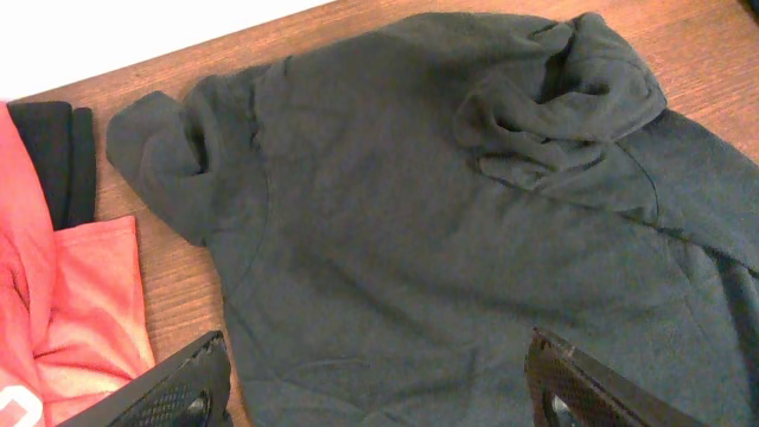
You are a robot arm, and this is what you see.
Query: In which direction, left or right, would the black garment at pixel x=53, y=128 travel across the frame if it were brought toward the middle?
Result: right
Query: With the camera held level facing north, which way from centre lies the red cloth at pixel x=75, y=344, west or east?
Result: west
